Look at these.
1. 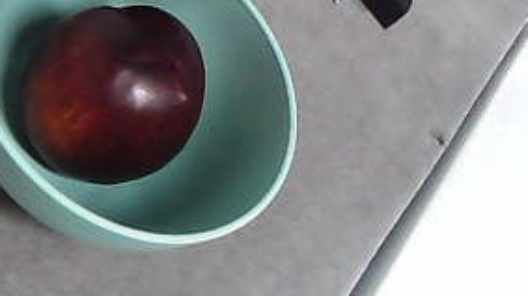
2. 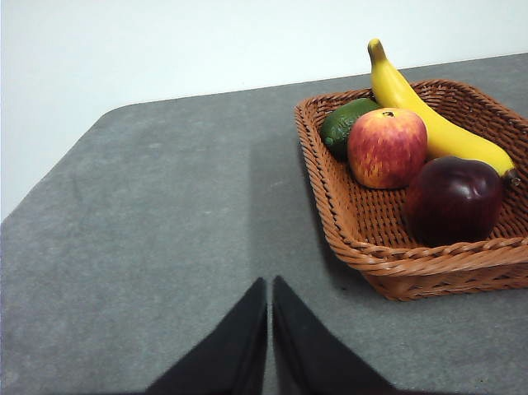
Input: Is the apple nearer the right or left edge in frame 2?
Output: right
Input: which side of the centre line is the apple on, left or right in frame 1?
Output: left
